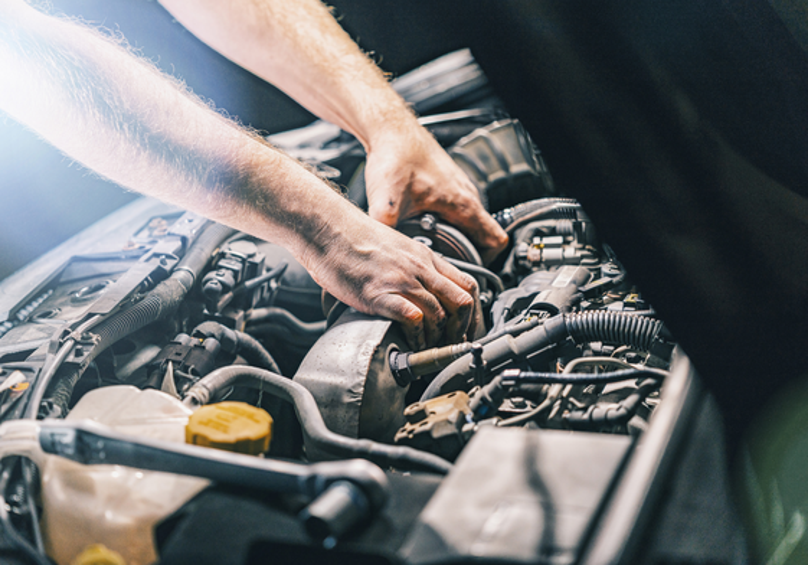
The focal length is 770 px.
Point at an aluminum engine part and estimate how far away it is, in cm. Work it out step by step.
Location: (356, 376)
Endpoints: (347, 310), (366, 437)
Span in pixels = √((366 − 347)² + (437 − 310)²) = 128 px
Physical span ≈ 12.0 cm
Distance = focal length × physical span ÷ span in pixels = 770 × 12.0 ÷ 128 = 72.2 cm
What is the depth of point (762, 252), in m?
0.544
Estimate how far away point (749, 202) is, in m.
0.552
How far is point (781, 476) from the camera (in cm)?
51.3
